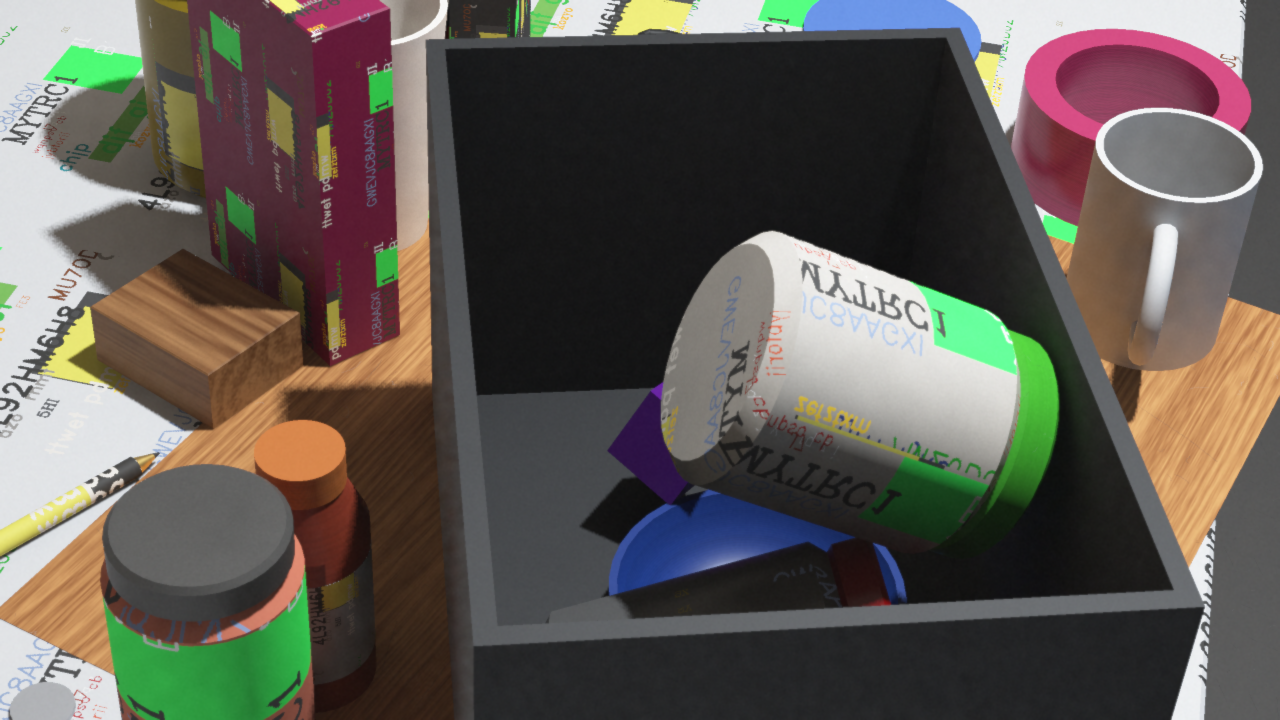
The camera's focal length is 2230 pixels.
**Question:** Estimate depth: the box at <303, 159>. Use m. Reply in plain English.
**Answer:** About 0.875 m from the camera.

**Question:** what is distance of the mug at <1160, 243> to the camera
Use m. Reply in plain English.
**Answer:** Around 0.895 m.

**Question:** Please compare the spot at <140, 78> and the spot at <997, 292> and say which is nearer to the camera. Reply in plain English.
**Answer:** The spot at <997, 292>, it seems.

